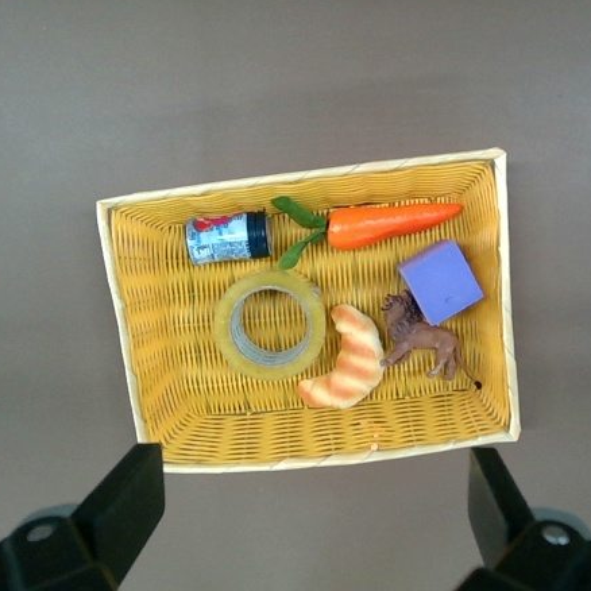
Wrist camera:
1. In a y-up frame laid over the photo, is the y component of the offset vector from the purple cube @ [437, 274] toward the striped croissant toy @ [356, 374] positive or negative?
Negative
2. If you rotated the image a full 360 degrees, which side of the small labelled bottle @ [239, 236] would the purple cube @ [437, 274] be on, left or right?
Right
3. Could the gripper sweep through the whole right half of the photo and hit the purple cube @ [437, 274]?
Yes
4. Suppose the striped croissant toy @ [356, 374] stays put and the small labelled bottle @ [239, 236] gets nudged toward it. Seen from the camera, does the small labelled bottle @ [239, 236] slide left or right?
Right
